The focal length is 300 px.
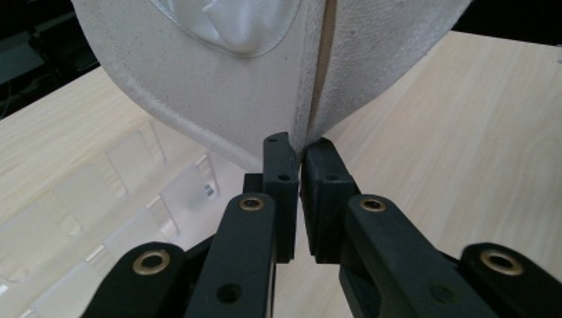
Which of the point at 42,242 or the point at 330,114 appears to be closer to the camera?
the point at 330,114

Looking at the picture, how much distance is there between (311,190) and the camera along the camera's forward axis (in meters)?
0.09

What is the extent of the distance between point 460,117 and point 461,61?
0.10 metres

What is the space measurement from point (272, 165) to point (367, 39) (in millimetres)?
45

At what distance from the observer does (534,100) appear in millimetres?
295

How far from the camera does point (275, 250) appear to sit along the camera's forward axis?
0.07m

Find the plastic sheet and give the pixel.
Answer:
(140,202)

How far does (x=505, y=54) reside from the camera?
35.4 cm

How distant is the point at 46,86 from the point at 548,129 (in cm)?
174.4

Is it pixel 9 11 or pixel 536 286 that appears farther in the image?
pixel 9 11

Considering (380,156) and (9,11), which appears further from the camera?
(9,11)

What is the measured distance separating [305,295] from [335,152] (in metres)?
0.13

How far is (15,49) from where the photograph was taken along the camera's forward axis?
3.463 ft

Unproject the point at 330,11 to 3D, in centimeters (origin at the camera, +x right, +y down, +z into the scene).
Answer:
(1.3, -3.9, 8.1)

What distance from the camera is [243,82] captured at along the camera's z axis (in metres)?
0.15

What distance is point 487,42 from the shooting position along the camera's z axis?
378 millimetres

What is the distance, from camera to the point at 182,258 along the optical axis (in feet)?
0.20

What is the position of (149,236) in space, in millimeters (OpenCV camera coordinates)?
(-79, 46, 178)
